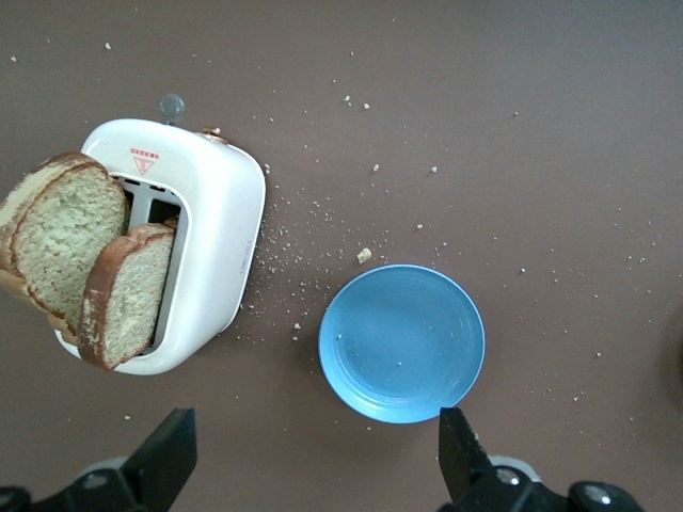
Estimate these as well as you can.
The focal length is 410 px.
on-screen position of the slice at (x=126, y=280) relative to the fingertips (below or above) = above
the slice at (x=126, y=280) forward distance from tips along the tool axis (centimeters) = 13.0
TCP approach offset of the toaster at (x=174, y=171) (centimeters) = 18.1
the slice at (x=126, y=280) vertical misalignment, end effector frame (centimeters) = 3.7 up
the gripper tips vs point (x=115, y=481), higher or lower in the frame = higher
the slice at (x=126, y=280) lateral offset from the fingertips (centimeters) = 14.5 to the left
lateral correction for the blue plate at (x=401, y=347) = right
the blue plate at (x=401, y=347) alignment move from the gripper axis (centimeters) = 7.9 to the right, 7.4 down
